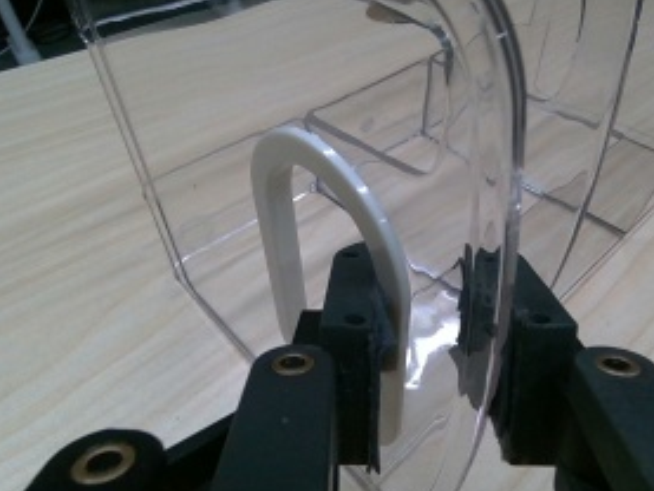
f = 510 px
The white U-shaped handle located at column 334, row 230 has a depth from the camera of twenty-three centimetres.
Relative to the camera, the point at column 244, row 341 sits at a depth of nineteen centimetres.
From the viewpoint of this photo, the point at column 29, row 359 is nineteen centimetres away.
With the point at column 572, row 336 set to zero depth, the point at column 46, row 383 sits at eleven centimetres.
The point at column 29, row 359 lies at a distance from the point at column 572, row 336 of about nineteen centimetres.
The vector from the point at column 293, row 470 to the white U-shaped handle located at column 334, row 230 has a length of eighteen centimetres.
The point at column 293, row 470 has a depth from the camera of five centimetres.
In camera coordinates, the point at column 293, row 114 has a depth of thirty centimetres.
